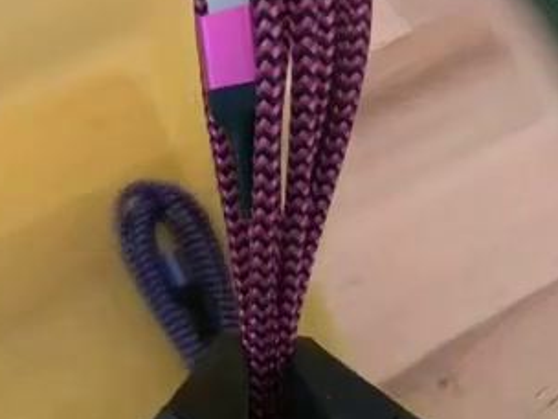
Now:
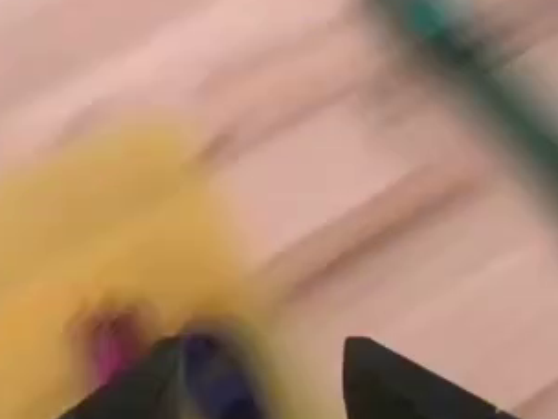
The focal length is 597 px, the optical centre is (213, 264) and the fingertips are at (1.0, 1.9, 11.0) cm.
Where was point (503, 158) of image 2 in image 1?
[530, 15]
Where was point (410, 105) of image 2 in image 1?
out of view
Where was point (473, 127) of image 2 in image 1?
out of view
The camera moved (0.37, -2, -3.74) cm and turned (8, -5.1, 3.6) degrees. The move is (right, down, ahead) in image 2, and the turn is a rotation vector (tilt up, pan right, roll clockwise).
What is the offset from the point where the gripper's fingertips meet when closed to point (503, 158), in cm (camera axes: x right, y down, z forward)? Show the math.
Same point in image 1: (530, 15)
Lens distortion: small
Corrected for the turn = (530, 15) rotated by (-8, 5.1, -3.6) degrees = (569, 78)
Parallax in y = 78 - 158 = -80 px
Pixels from centre = 78 - 264 = -186 px
Depth = (focal length × move down - pixels from centre × move ahead) / parallax = (597 × (-2) - (-186) × (-3.74)) / (-80) = (-1194 - 695.64) / (-80) = -1889.64 / (-80) = 23.6 cm
Right of the camera = (x - centre x) × depth / focal length = (503 - 213) × 23.6 / 597 = 11.5 cm
Down from the camera = (y - centre y) × depth / focal length = (158 - 264) × 23.6 / 597 = -4.2 cm
From the fingertips = (right, down, depth) - fingertips = (11.5, -4.2, 23.6) - (1.0, 1.9, 11.0) = (10.5, -6.1, 12.6) cm
Between the fingers? no
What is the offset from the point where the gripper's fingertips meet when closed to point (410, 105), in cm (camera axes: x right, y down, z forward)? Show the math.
Same point in image 1: out of view, so can't triangulate
Depth by eye ≈ 24.1 cm
Right of the camera = (x - centre x) × depth / focal length = (410 - 213) × 24.1 / 597 = 8.0 cm
Down from the camera = (y - centre y) × depth / focal length = (105 - 264) × 24.1 / 597 = -6.4 cm
From the fingertips = (right, down, depth) - fingertips = (8.0, -6.4, 24.1) - (1.0, 1.9, 11.0) = (7.0, -8.3, 13.1) cm
Between the fingers? no
